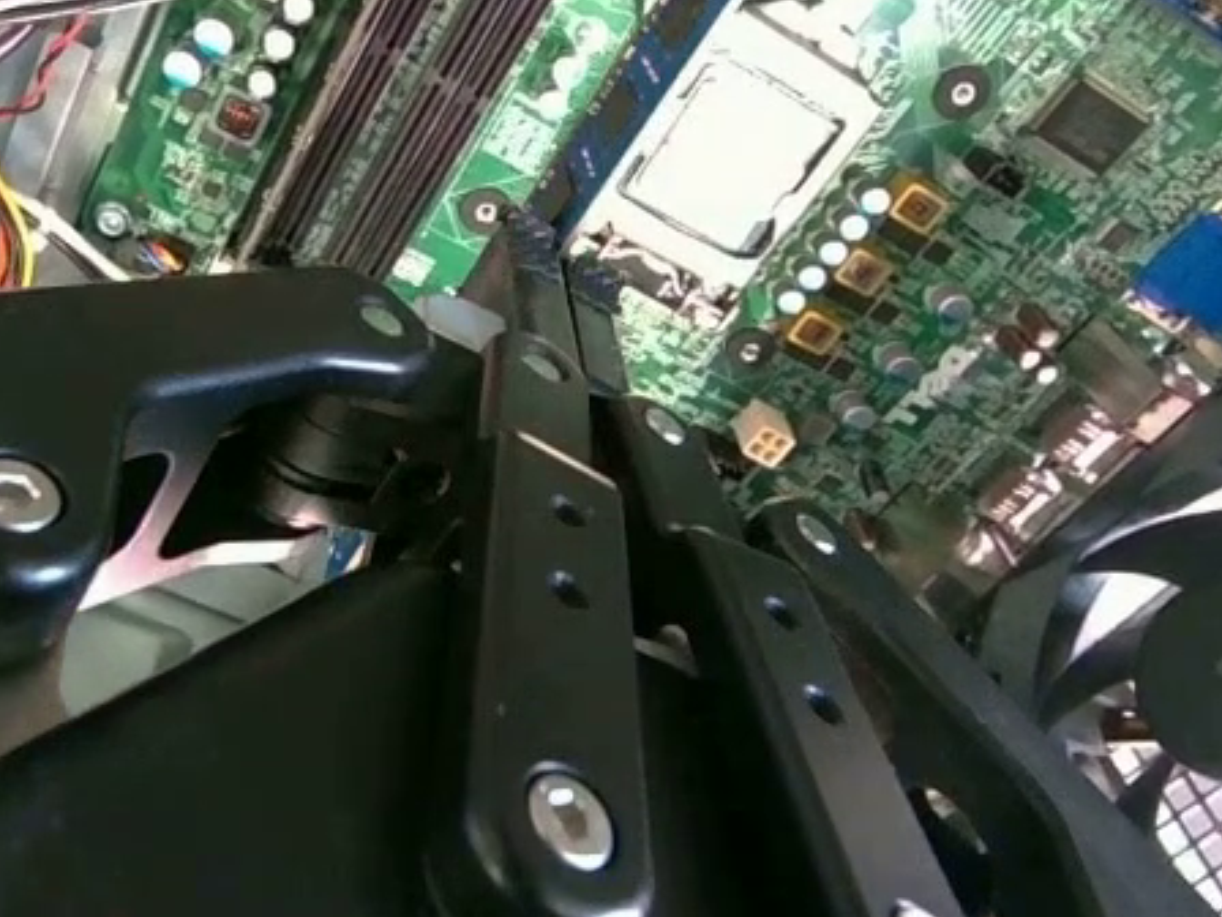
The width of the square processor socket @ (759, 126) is 3.9 centimetres.
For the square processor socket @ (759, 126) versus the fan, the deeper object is the square processor socket.
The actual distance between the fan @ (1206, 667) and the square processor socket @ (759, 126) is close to 13.1 centimetres.
